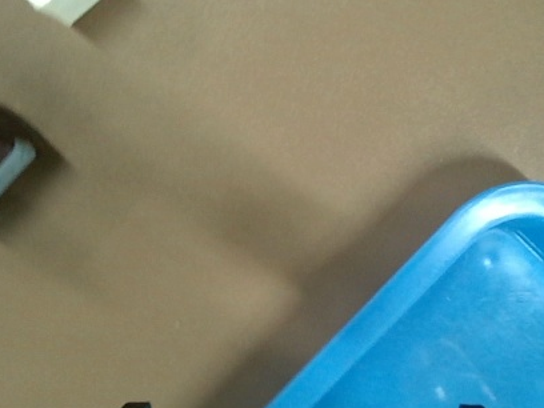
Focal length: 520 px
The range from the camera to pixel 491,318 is 8.6 inches.
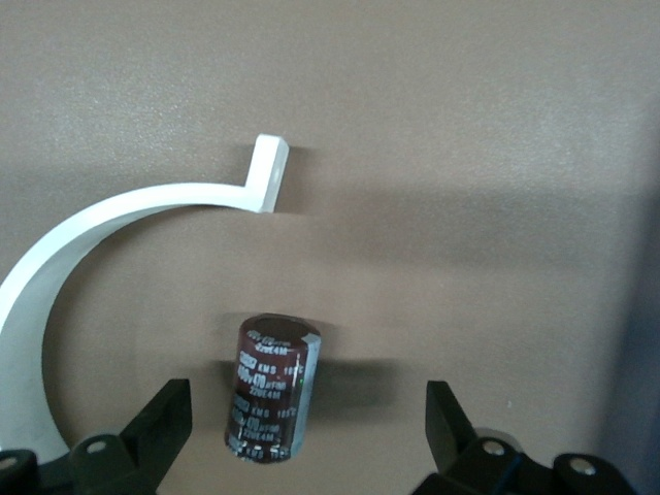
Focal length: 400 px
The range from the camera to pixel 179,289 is 6.2 inches.
